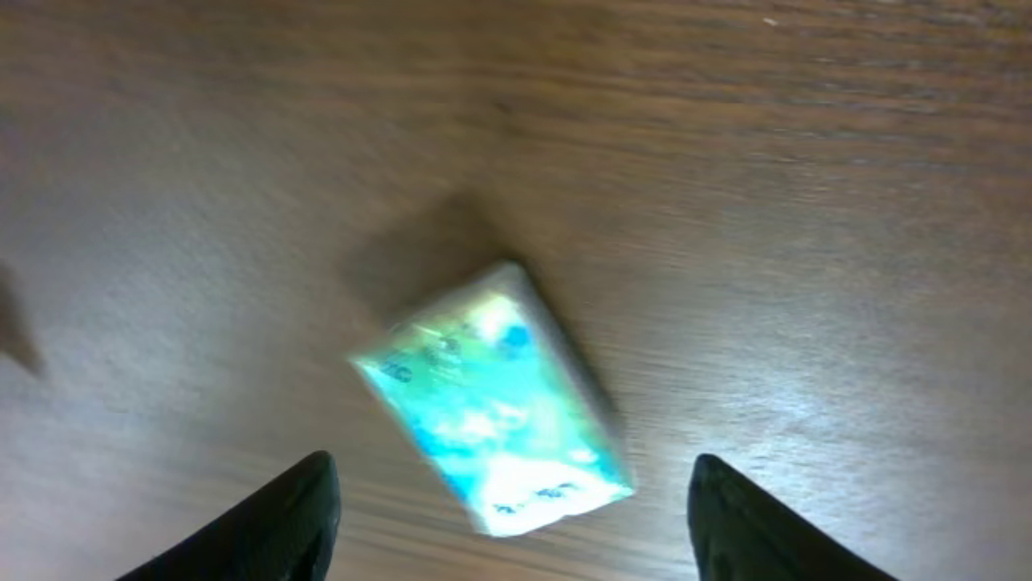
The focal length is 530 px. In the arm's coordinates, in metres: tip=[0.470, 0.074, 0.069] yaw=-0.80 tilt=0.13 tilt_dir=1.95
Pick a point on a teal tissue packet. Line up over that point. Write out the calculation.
Teal tissue packet: at (478, 378)
Spot straight below the gripper: (536, 344)
Error right in the image ≈ -0.016 m
Error up in the image ≈ -0.011 m
Image right, in the arm's axes = (cos(yaw), sin(yaw)) = (cos(-0.80), sin(-0.80)) = (0.697, -0.717)
Image up, in the arm's axes = (-sin(yaw), cos(yaw)) = (0.717, 0.697)
Move = error right × image right + error up × image up = -0.016 × (0.697, -0.717) + (-0.011) × (0.717, 0.697) = (-0.019, 0.004) m
Target = tip + move = (0.470, 0.074) + (-0.019, 0.004) = (0.451, 0.078) m
Distance to move = √((-0.019)² + 0.004²) = 0.019 m
Lined up before the move (within 0.02 m)? 0.019 < 0.02, so yes
